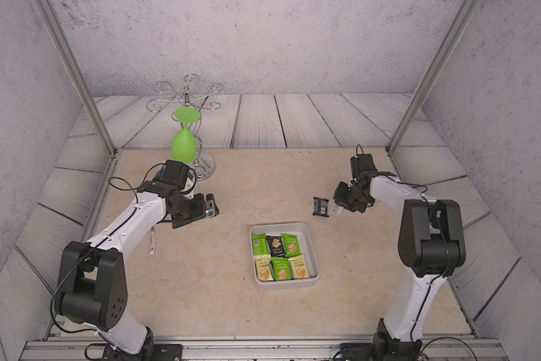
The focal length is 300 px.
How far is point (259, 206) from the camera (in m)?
1.060
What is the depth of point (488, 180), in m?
0.803
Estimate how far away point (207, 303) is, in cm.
84.6
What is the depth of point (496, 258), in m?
0.793
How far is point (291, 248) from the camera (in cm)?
93.3
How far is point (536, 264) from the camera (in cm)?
67.7
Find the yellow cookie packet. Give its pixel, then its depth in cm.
(263, 263), 88.5 cm
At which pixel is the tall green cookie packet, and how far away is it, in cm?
(261, 247), 92.0 cm
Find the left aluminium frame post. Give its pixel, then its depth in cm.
(80, 79), 100.2 cm
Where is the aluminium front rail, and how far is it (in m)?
(202, 360), 0.758 m
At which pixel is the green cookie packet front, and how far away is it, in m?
(281, 266), 0.881 m
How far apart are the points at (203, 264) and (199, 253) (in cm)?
3.6
